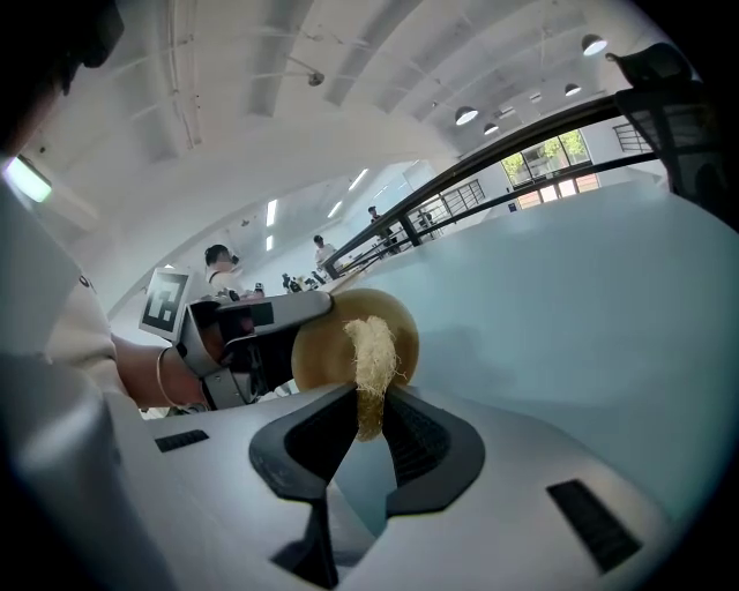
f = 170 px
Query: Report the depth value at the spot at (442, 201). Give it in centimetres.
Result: about 457.9 cm
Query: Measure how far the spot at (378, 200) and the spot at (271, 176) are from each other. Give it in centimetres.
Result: about 452.2 cm
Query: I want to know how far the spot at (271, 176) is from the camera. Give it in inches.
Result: about 79.3 in
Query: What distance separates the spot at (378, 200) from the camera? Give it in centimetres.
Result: about 584.0 cm
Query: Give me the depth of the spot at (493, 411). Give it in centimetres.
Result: about 6.3 cm
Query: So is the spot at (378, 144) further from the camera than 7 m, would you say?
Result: nope
